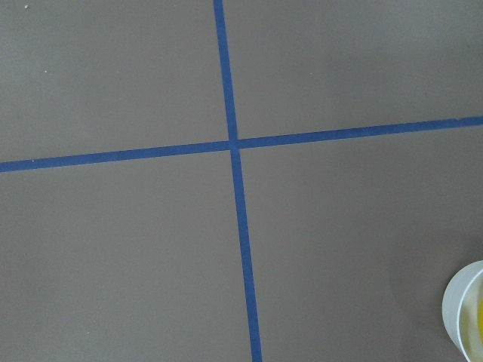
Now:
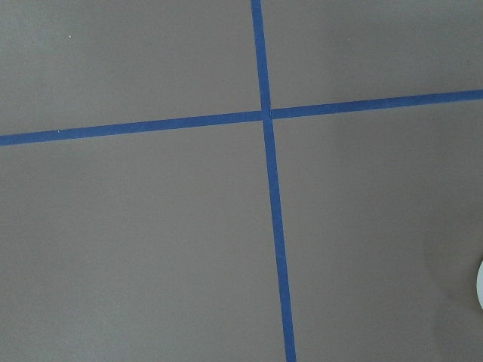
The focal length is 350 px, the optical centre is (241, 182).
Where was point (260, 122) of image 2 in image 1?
[228, 151]
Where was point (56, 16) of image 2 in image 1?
[34, 53]
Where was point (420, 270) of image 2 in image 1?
[386, 296]
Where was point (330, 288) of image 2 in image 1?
[297, 314]
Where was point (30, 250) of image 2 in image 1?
[1, 277]
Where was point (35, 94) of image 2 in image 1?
[11, 126]
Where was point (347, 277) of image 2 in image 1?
[314, 304]
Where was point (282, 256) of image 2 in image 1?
[249, 282]
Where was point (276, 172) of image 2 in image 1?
[243, 200]
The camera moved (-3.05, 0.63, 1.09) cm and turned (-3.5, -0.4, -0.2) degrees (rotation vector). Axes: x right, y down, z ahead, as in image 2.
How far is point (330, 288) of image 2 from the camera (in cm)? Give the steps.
Match in image 1: (297, 314)
Lens distortion: small
Corrected for the turn = (297, 314) rotated by (3.5, 0.4, 0.2) degrees = (298, 290)
Parallax in x = 298 - 330 = -32 px
Pixels from centre = 298 - 241 = 57 px
Depth = (focal length · move right - pixels from centre · move ahead) / parallax = (350 · (-3.05) - 57 · 1.09) / (-32) = (-1067.5 - 62.13) / (-32) = -1129.63 / (-32) = 35.3 cm
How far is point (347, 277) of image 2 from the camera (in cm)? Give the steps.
Match in image 1: (314, 304)
Lens distortion: small
Corrected for the turn = (314, 304) rotated by (3.5, 0.4, 0.2) degrees = (315, 281)
Parallax in x = 315 - 347 = -32 px
Pixels from centre = 315 - 241 = 74 px
Depth = (focal length · move right - pixels from centre · move ahead) / parallax = (350 · (-3.05) - 74 · 1.09) / (-32) = (-1067.5 - 80.66) / (-32) = -1148.16 / (-32) = 35.9 cm
